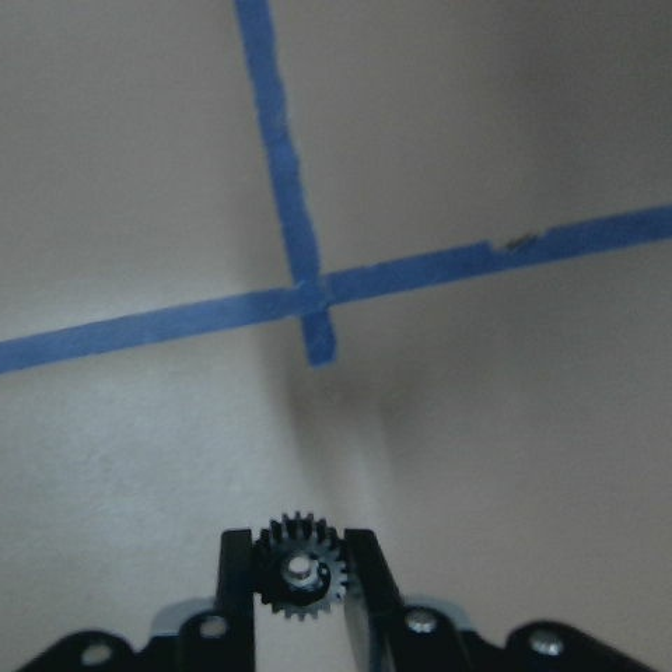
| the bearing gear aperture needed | 2 cm. |
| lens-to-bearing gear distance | 14 cm. |
